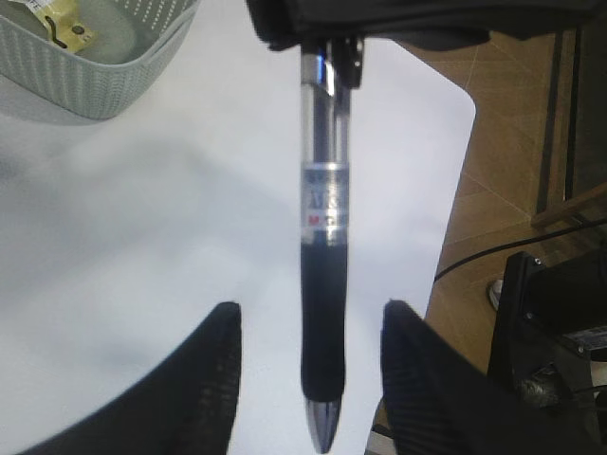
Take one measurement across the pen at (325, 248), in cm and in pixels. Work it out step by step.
Physical size ≈ 1.0 cm
Endpoints: (301, 248), (347, 248)
Size in pixels = 347 − 301 = 46 px
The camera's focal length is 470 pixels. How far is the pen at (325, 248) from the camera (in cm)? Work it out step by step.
Distance = focal length × physical size ÷ size in pixels = 470 × 1.0 ÷ 46 = 10.2 cm
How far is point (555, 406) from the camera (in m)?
0.495
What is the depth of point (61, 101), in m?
0.397
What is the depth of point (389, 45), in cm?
64.3
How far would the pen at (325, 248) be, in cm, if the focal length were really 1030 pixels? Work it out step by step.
Distance = focal length × physical size ÷ size in pixels = 1030 × 1.0 ÷ 46 = 22.4 cm
